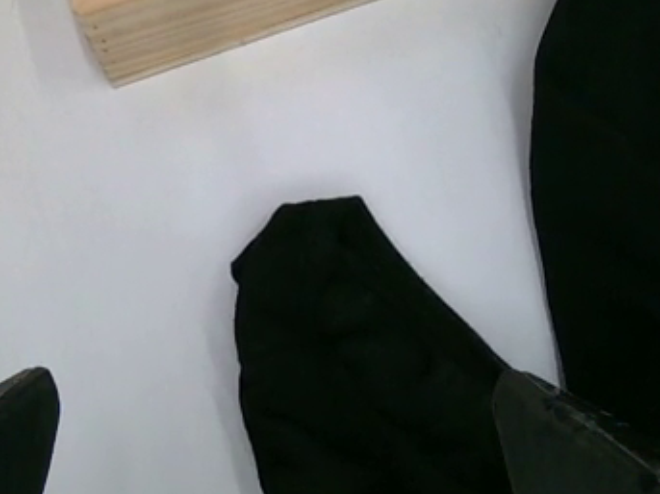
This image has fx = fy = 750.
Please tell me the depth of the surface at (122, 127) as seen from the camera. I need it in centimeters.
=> 33 cm
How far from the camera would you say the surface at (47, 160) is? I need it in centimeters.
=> 33 cm
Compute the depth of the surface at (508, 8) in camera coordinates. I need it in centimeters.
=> 35 cm
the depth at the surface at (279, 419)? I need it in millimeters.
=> 274 mm
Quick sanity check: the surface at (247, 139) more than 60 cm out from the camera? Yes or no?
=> no
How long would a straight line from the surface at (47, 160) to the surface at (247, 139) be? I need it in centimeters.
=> 9 cm
